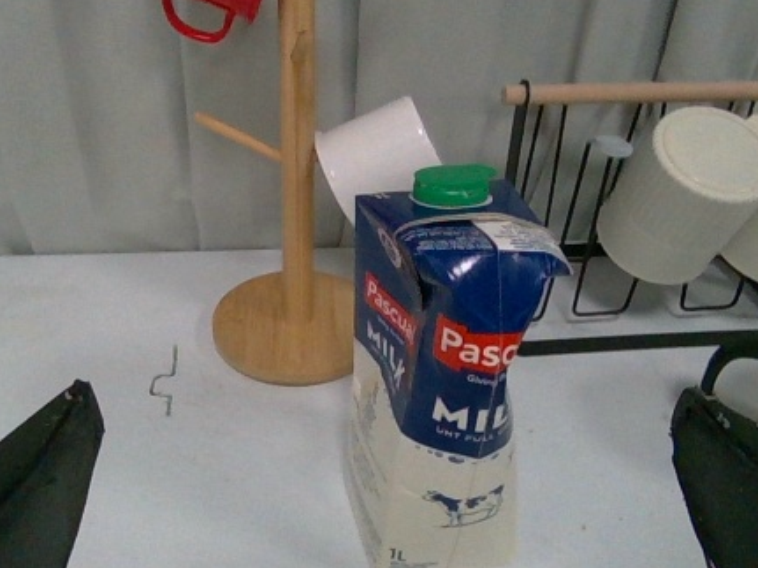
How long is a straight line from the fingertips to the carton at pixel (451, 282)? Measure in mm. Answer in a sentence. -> From the end effector fingertips to the carton at pixel (451, 282) it is 141 millimeters.
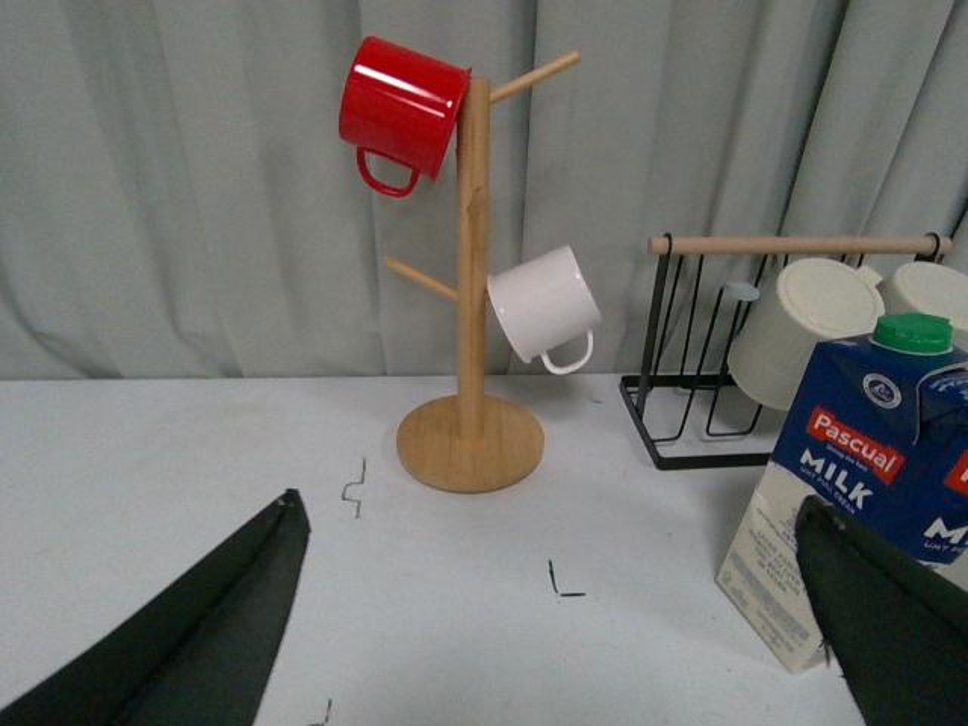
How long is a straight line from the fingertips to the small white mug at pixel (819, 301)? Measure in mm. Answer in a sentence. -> From the end effector fingertips to the small white mug at pixel (819, 301) it is 389 millimeters.
